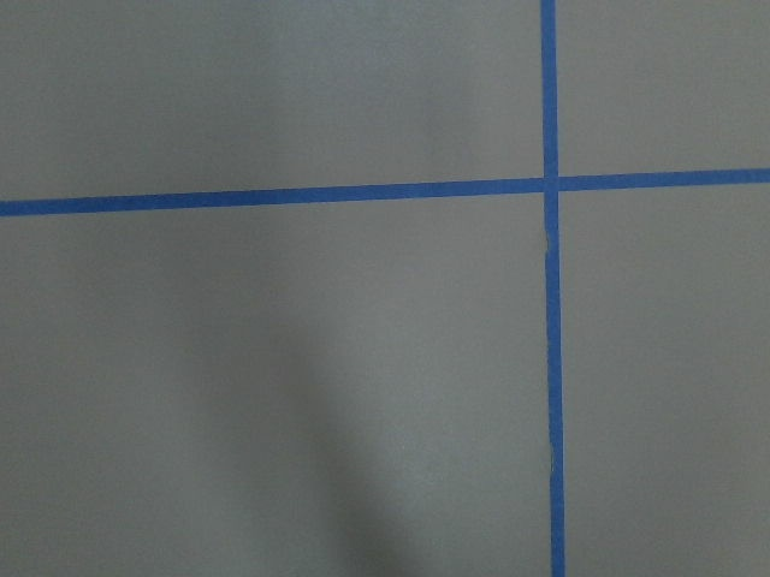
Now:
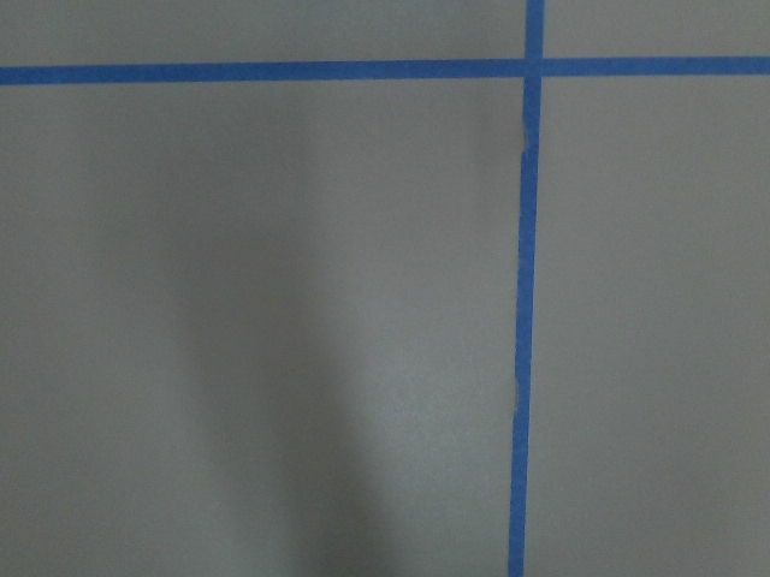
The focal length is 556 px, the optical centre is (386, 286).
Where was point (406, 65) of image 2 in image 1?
[447, 186]
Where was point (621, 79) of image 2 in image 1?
[622, 191]
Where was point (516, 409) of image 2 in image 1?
[552, 468]
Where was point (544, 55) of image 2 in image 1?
[560, 175]
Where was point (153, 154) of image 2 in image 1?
[236, 265]
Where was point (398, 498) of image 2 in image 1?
[453, 553]
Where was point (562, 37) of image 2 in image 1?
[576, 160]
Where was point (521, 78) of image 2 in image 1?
[541, 193]
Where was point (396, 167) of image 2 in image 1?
[442, 268]
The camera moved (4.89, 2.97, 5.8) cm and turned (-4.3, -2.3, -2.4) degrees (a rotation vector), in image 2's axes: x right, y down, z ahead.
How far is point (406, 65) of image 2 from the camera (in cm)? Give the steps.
Match in image 1: (447, 186)
Lens distortion: small
Corrected for the turn = (447, 186) rotated by (4.3, 2.3, 2.4) degrees = (476, 145)
Parallax in y = 145 - 65 = 80 px
Pixels from centre = 145 - 286 = -141 px
Depth = (focal length × move down - pixels from centre × move ahead) / parallax = (556 × 2.97 - (-141) × 5.8) / 80 = (1651.32 - (-817.8)) / 80 = 2469.12 / 80 = 30.9 cm
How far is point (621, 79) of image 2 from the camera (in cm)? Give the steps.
Match in image 1: (622, 191)
Lens distortion: small
Corrected for the turn = (622, 191) rotated by (4.3, 2.3, 2.4) degrees = (658, 156)
Parallax in y = 156 - 79 = 77 px
Pixels from centre = 156 - 286 = -130 px
Depth = (focal length × move down - pixels from centre × move ahead) / parallax = (556 × 2.97 - (-130) × 5.8) / 77 = (1651.32 - (-754)) / 77 = 2405.32 / 77 = 31.2 cm
